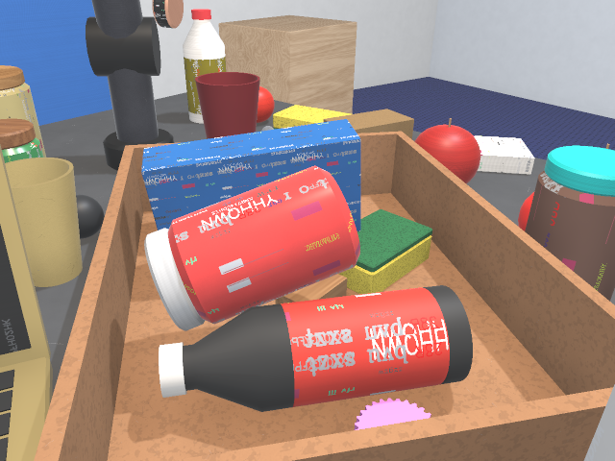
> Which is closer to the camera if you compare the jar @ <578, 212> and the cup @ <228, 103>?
jar
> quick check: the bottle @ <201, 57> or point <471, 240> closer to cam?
point <471, 240>
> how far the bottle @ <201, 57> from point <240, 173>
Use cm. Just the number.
47.8
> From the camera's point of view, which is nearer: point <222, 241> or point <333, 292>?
point <222, 241>
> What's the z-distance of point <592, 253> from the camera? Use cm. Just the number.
37.4
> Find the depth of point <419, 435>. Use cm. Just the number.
21.5
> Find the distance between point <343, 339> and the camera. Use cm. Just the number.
29.4
